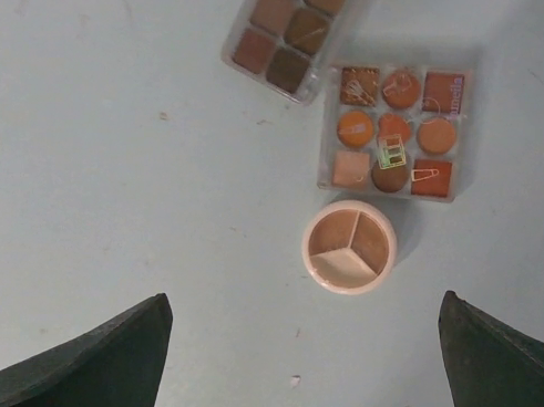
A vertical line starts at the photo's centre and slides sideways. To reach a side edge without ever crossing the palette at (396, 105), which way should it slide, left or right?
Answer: left
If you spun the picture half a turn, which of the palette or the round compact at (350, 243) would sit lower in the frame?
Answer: the palette
